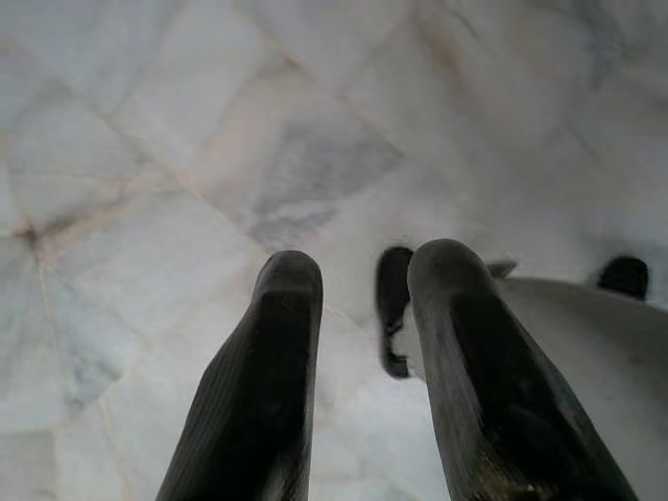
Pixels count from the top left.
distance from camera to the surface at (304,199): 64.7 cm
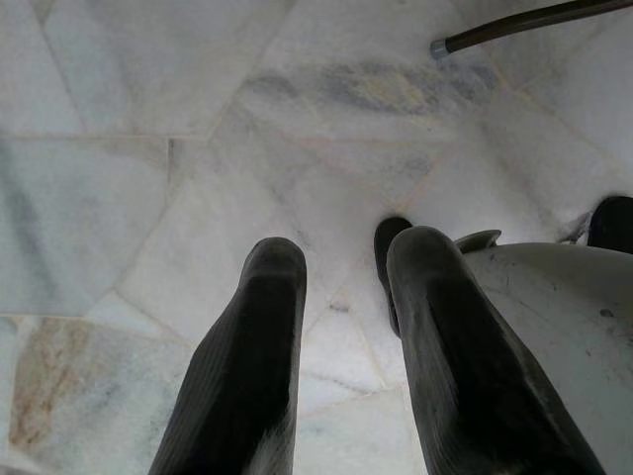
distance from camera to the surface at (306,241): 65.4 cm
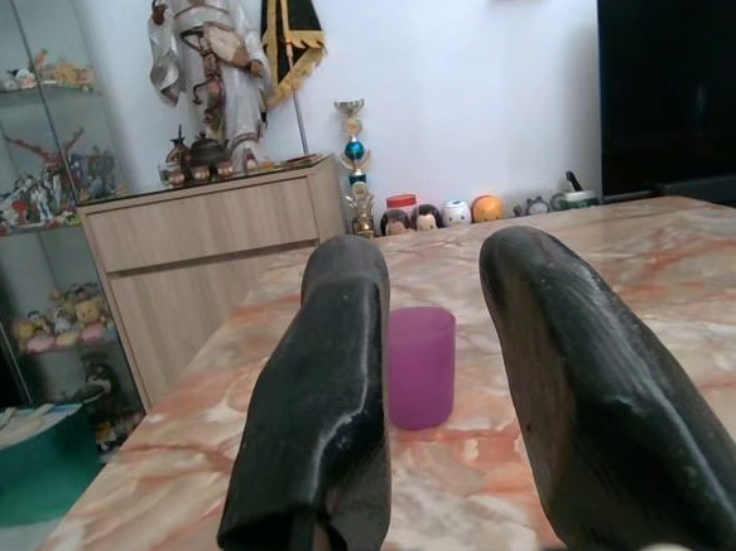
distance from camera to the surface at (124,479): 41.2 cm
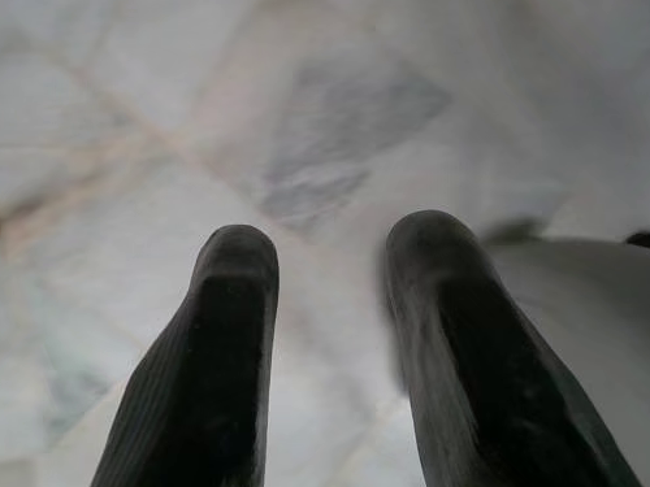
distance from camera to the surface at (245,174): 64.2 cm
